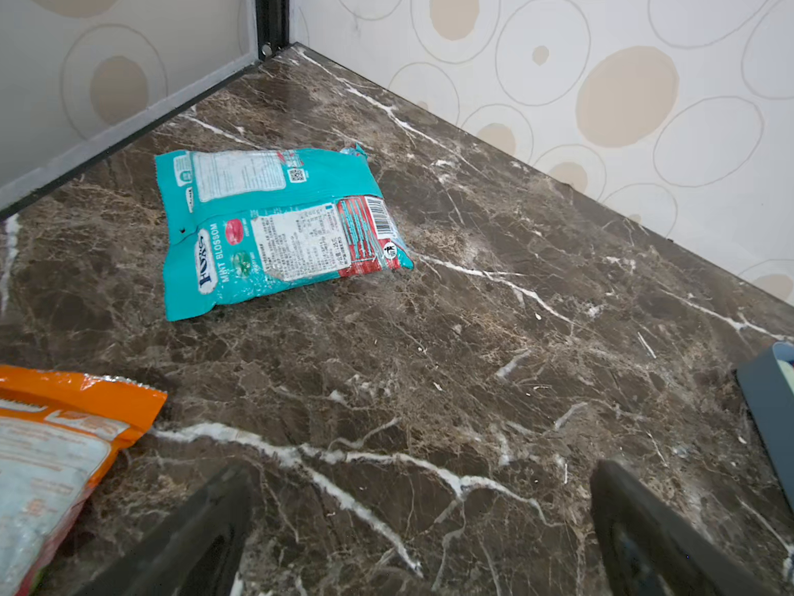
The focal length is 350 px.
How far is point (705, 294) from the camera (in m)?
0.417
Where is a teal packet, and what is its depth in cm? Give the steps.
Position in the image: (279, 220)
Endpoints: (169, 237), (379, 190)
Apparent size = √((379 − 169)² + (237 − 190)²) = 215 px
Real size ≈ 15.1 cm
Distance from the camera = focal length × real size / apparent size = 350 × 15.1 / 215 = 24.6 cm
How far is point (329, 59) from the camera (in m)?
0.473
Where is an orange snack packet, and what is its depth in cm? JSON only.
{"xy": [32, 432], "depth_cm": 14.4}
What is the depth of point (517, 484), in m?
0.223
